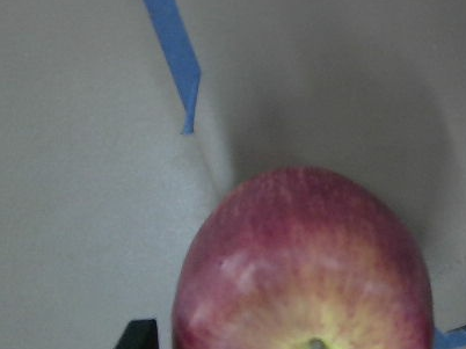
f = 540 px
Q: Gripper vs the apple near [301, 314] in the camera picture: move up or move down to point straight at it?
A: Up.
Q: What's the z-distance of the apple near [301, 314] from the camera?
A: Approximately 5 inches.
